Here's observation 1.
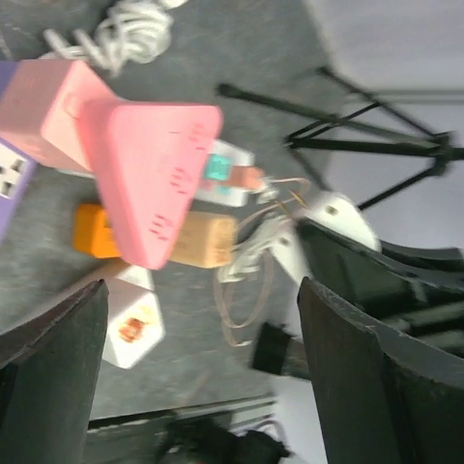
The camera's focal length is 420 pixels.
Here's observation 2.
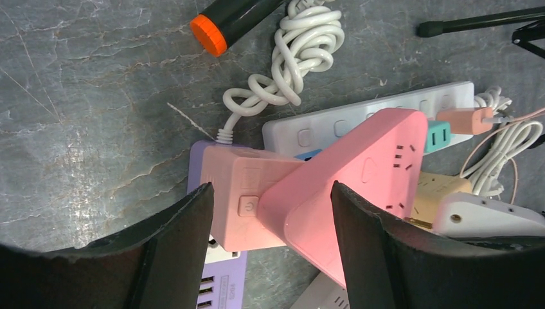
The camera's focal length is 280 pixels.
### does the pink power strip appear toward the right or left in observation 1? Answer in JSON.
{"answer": "left"}

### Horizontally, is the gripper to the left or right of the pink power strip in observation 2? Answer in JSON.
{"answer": "left"}

